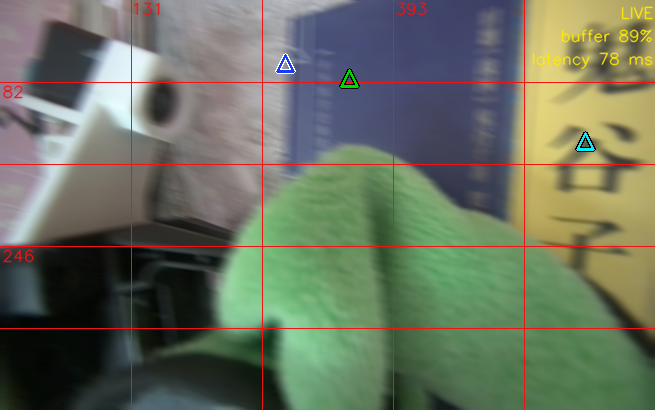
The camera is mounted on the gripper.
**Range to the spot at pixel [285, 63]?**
12.0 cm or so.

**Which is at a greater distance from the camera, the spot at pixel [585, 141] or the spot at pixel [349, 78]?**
It's the spot at pixel [349, 78].

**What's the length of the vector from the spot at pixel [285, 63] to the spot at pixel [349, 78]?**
My estimate is 4.0 cm.

